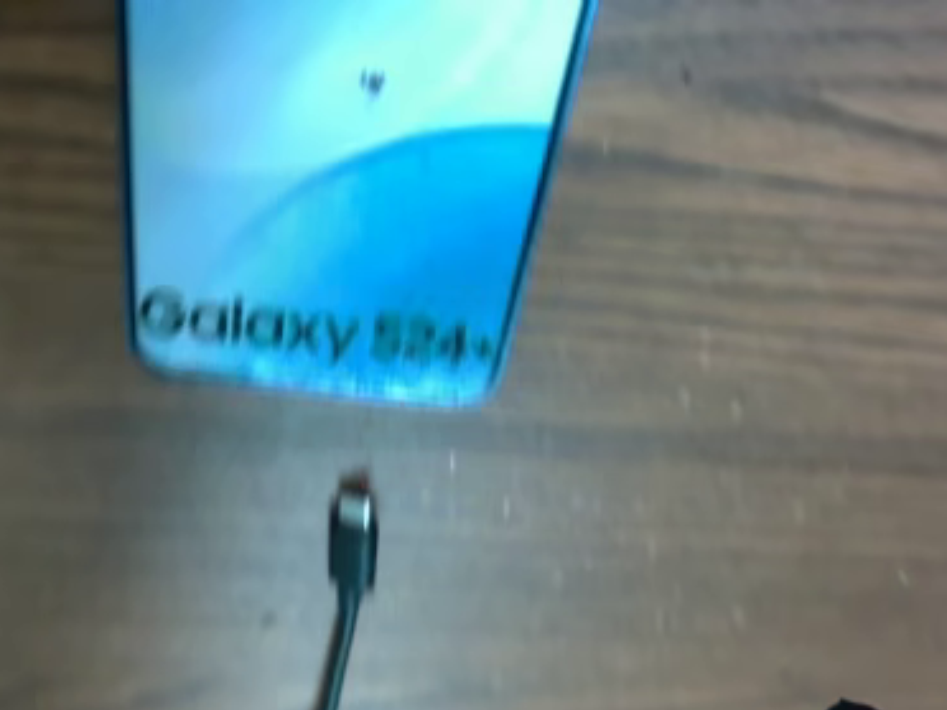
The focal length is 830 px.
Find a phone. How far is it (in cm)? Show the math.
Location: (344, 123)
Edges: (126, 203), (540, 203)
Size in the image = 540 − 126 = 414 px
True size ≈ 7.4 cm
Depth = focal length × true size / size in the image = 830 × 7.4 / 414 = 14.8 cm
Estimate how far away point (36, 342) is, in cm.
17.1
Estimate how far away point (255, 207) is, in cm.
14.8
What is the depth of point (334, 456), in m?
0.19
